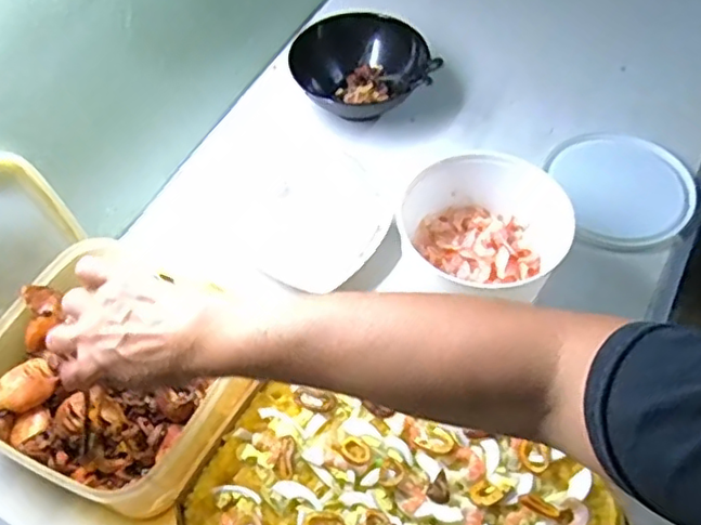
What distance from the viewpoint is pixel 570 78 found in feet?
4.96

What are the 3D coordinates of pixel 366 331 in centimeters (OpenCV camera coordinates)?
(0.9, 3.9, 37.1)

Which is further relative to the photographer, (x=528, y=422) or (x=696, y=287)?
(x=696, y=287)

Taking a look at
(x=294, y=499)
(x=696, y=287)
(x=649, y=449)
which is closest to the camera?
(x=649, y=449)

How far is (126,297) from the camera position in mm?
433

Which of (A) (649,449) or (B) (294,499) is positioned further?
(B) (294,499)

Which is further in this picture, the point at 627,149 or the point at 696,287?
the point at 696,287

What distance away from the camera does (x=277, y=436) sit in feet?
1.87

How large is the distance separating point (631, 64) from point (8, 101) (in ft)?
4.17

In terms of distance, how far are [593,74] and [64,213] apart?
1224mm

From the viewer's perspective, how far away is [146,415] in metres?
0.59

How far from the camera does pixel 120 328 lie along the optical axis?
0.42 metres

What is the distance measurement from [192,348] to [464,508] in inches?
10.57

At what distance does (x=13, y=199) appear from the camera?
0.58m

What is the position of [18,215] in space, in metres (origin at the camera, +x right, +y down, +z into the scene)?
(-0.296, -0.042, 0.584)

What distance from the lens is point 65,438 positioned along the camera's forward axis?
0.58 meters

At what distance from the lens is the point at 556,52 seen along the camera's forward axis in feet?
4.82

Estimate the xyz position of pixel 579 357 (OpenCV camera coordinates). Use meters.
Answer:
(0.107, 0.045, 0.314)

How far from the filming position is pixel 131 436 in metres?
0.59

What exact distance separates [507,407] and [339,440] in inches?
10.23

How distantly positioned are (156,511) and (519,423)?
0.36 m

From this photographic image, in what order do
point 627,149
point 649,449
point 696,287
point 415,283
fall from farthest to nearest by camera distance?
1. point 696,287
2. point 627,149
3. point 415,283
4. point 649,449

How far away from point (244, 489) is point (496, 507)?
0.21 m
